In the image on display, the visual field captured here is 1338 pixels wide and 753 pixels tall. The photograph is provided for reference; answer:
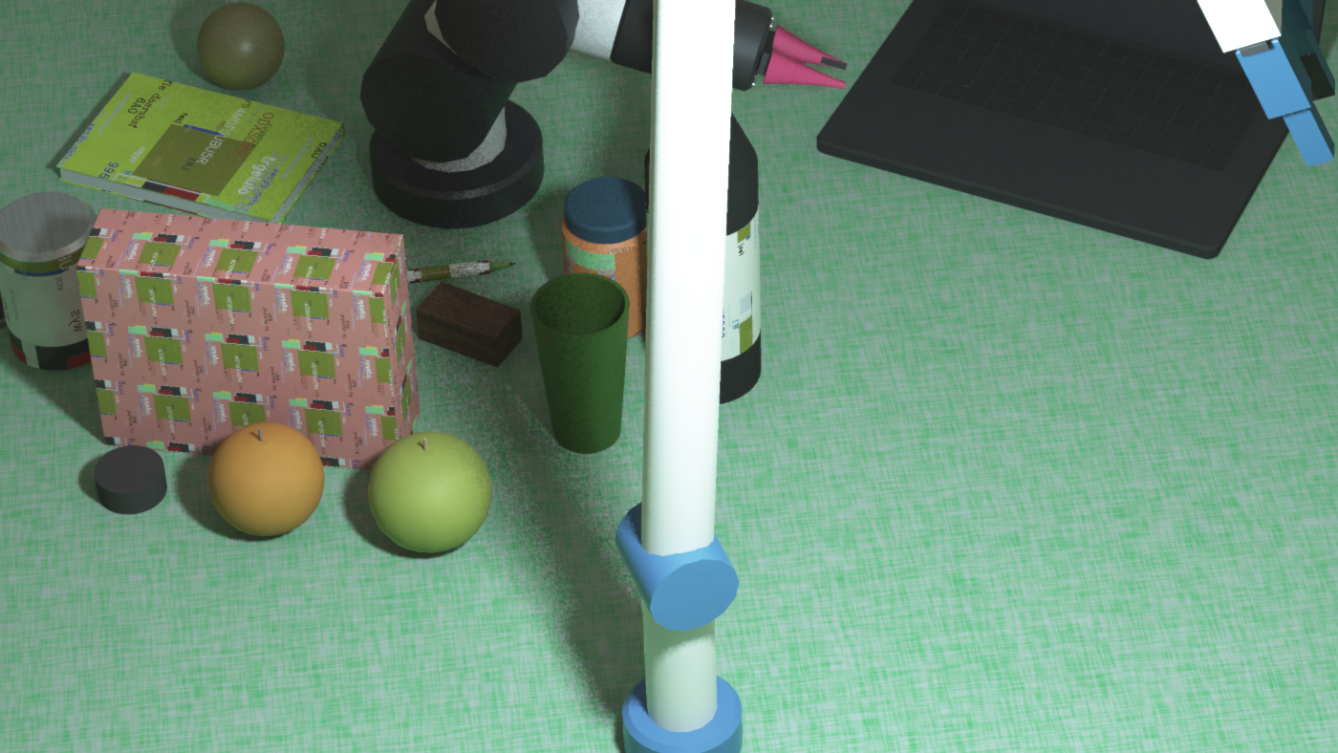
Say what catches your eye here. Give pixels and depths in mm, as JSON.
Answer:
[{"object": "can", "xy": [45, 279], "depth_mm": 2727}, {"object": "ball", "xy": [240, 46], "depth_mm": 2975}]

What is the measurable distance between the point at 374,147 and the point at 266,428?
34.4cm

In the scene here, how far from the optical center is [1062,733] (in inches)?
98.79

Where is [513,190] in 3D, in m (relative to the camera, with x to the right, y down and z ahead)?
(-0.113, -0.135, 2.887)

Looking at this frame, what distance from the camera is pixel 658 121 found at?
85.28 inches

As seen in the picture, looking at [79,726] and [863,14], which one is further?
[863,14]

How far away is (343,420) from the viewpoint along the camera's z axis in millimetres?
2677

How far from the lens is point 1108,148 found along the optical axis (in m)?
2.923

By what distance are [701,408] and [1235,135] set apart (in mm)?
774

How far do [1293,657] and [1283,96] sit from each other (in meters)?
0.435

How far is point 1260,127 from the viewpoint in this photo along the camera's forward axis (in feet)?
9.632

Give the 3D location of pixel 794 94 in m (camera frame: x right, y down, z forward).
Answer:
(0.095, -0.214, 3.000)

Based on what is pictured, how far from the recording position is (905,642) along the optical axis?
257.2 centimetres

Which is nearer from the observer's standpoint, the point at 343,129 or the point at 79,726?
the point at 79,726

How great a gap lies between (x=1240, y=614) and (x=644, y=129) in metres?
0.649

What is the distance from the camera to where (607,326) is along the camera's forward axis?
2.693 metres

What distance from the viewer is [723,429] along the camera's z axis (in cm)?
272.7

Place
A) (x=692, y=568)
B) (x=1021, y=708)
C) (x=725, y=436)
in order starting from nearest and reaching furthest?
(x=692, y=568), (x=1021, y=708), (x=725, y=436)
